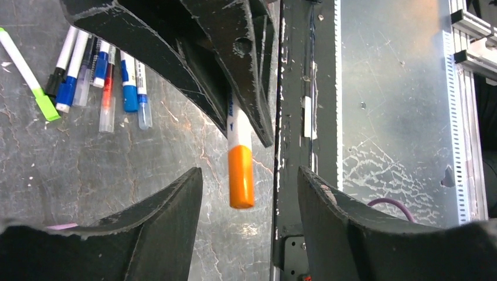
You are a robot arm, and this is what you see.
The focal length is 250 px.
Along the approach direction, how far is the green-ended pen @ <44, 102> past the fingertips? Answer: roughly 123 millimeters
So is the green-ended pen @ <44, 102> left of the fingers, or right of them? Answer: left
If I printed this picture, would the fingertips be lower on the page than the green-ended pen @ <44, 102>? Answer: yes
